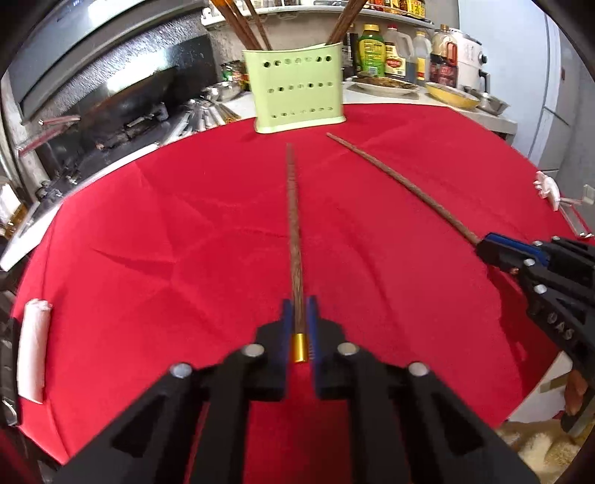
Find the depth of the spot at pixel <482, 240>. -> 0.133 m.
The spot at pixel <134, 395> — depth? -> 0.100 m.
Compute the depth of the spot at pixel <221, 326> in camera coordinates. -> 0.132 m.
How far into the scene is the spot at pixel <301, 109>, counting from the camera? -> 0.294 m.
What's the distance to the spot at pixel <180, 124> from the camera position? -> 0.458 m.
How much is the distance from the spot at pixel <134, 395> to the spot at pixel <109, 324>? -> 0.067 m.
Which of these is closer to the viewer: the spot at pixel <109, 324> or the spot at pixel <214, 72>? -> The spot at pixel <109, 324>.
